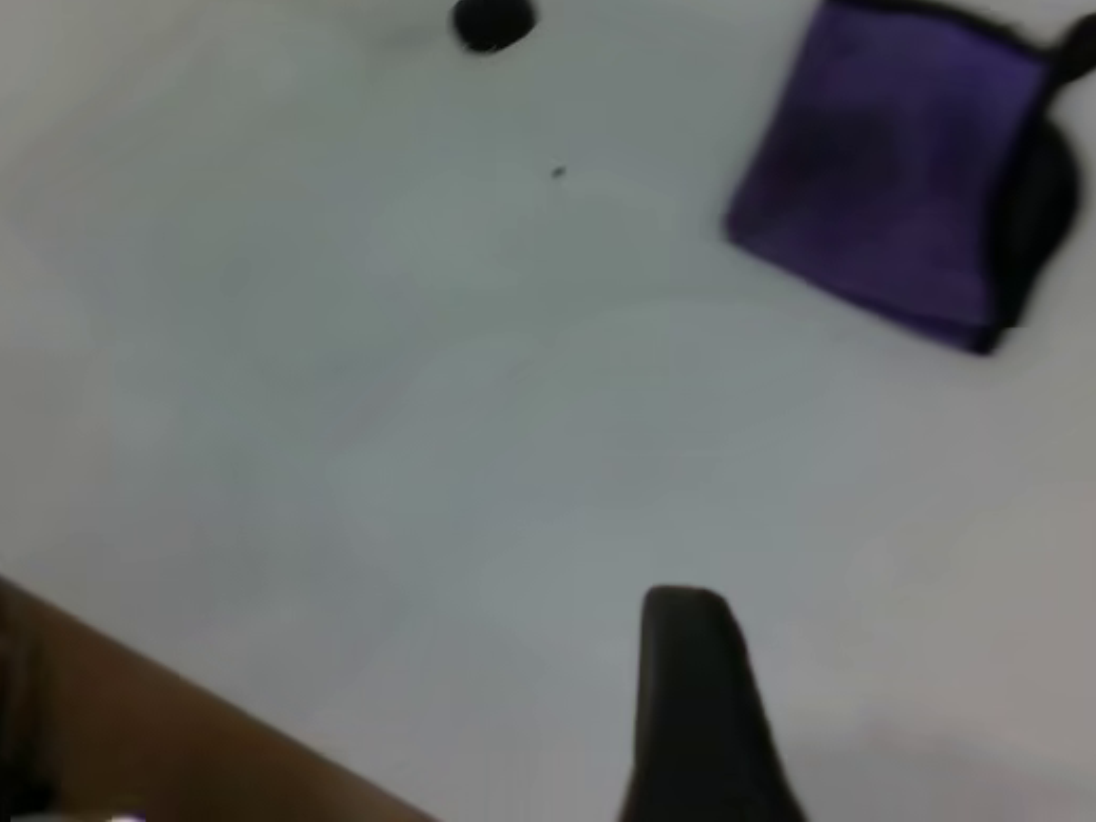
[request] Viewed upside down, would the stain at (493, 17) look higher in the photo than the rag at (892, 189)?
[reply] No.
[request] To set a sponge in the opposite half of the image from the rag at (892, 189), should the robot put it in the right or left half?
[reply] Left.
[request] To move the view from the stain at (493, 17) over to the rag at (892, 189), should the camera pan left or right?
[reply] Right.
